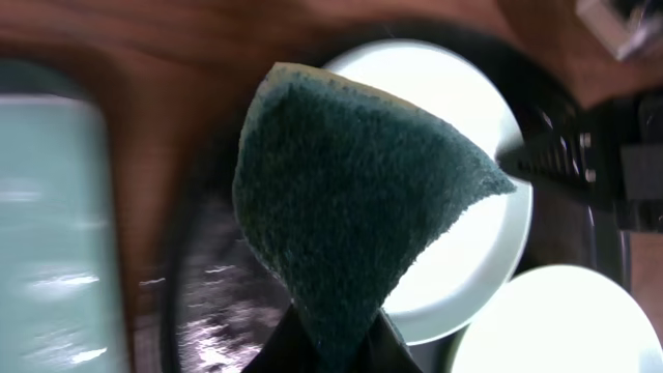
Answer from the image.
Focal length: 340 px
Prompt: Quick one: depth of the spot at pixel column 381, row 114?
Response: 73 millimetres

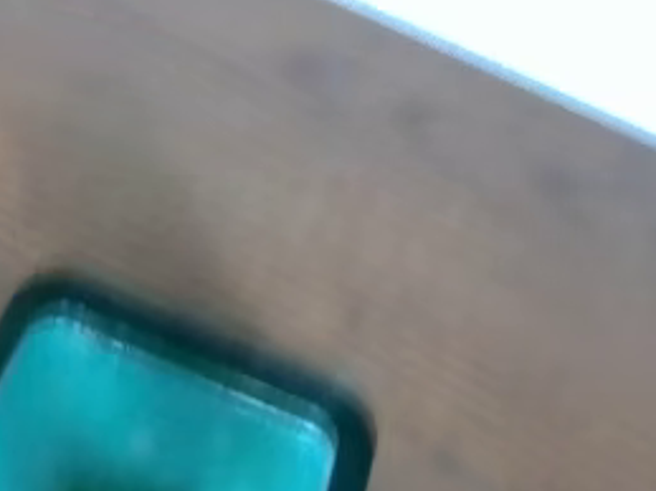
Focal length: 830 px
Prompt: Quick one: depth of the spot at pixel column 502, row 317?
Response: 527 millimetres

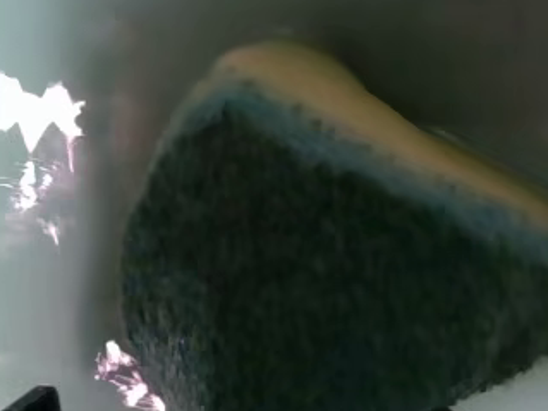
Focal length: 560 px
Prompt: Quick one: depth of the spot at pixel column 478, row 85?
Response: 80 millimetres

